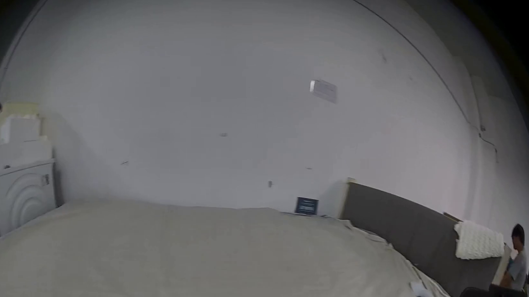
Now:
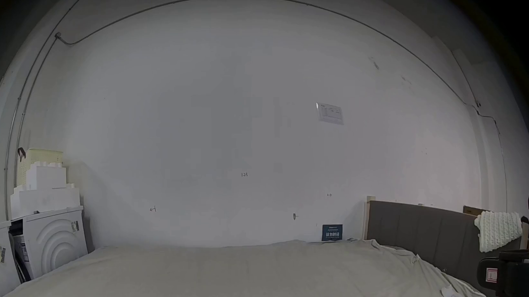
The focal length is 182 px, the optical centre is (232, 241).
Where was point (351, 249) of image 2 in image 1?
[324, 226]
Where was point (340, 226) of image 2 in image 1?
[315, 201]
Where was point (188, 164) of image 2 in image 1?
[167, 118]
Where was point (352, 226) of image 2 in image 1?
[328, 203]
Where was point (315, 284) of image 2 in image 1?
[282, 254]
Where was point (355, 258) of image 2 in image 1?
[326, 234]
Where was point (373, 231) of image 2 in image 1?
[348, 212]
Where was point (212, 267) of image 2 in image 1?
[178, 225]
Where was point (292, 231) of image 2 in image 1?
[266, 199]
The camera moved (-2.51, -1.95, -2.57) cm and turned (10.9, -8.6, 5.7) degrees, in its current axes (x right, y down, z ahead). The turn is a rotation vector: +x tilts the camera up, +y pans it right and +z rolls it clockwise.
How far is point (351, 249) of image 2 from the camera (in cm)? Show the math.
Same point in image 1: (324, 226)
Lens distortion: too large to triangulate
Depth ≈ 91.9 cm
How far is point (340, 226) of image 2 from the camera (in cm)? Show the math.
Same point in image 1: (315, 201)
Lens distortion: too large to triangulate
Depth ≈ 120.5 cm
